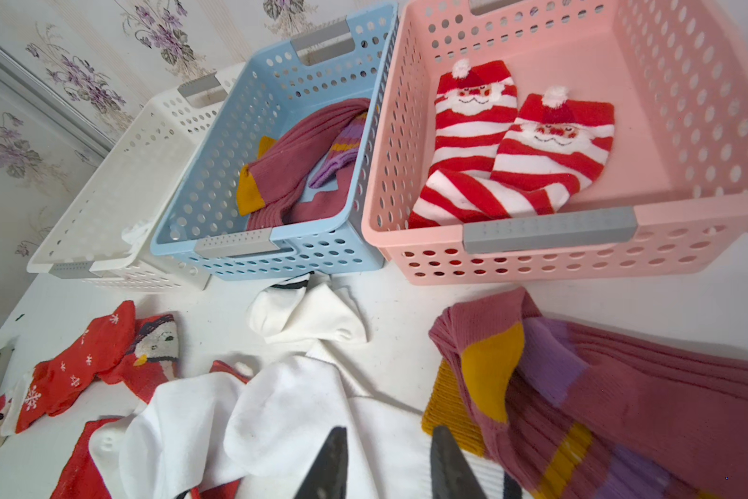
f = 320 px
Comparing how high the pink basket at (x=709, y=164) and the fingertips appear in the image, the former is higher.
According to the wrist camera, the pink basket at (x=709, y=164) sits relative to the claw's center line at 5.2 cm up.
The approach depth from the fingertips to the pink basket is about 13.4 cm.
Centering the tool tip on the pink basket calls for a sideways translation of 19.4 cm right.
